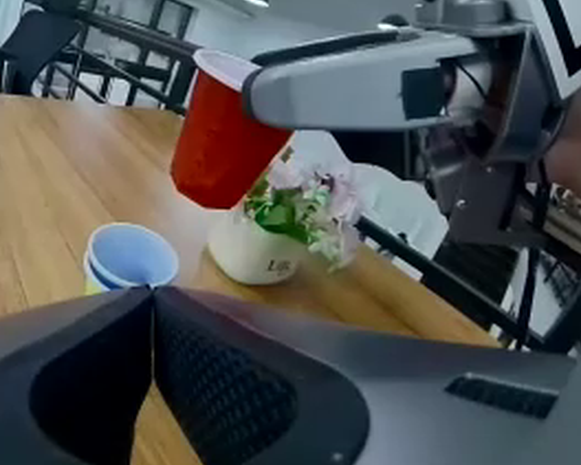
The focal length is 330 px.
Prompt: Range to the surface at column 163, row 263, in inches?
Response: 10.9 inches

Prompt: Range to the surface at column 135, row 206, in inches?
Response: 17.9 inches

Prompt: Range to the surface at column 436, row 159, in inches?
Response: 7.1 inches

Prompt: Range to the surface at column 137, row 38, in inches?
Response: 45.3 inches

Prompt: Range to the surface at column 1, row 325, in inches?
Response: 2.5 inches

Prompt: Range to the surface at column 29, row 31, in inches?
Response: 46.9 inches

